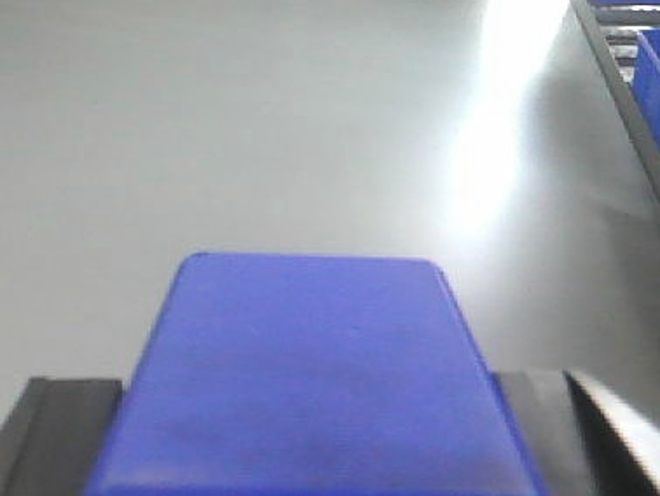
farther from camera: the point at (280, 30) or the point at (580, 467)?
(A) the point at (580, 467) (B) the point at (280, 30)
B

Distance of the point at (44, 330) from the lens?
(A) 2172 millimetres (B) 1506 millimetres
B

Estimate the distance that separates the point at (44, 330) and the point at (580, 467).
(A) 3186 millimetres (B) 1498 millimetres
B

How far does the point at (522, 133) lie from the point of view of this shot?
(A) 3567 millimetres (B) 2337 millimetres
B

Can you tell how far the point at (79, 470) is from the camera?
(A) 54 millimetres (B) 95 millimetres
B

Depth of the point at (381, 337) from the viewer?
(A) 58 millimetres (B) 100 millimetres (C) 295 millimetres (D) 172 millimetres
B

